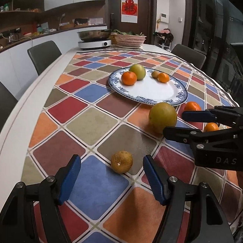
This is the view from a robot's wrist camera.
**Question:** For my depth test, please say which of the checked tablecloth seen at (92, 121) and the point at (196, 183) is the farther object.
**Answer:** the checked tablecloth seen at (92, 121)

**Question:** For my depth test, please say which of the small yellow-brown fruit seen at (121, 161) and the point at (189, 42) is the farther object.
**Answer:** the point at (189, 42)

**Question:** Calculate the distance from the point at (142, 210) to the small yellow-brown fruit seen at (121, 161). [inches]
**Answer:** 2.6 inches

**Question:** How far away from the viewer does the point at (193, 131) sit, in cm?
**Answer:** 10.6 centimetres

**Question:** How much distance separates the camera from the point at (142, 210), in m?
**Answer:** 0.103 metres

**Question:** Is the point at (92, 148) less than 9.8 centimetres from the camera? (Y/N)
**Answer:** N

